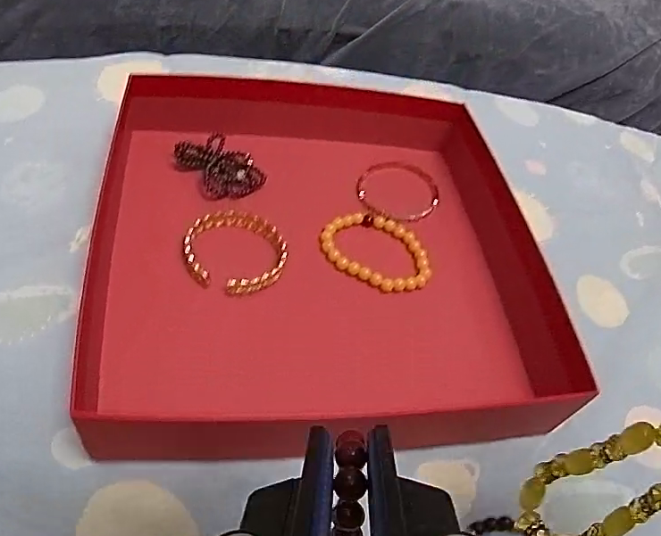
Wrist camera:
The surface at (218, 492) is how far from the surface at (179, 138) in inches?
approximately 9.5 inches
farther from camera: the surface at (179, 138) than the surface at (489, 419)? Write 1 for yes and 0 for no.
1
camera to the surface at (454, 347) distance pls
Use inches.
approximately 12.0 inches
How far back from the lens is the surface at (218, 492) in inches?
approximately 8.9 inches
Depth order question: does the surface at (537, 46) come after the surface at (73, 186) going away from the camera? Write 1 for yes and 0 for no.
1
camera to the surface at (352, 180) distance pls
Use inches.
approximately 14.8 inches
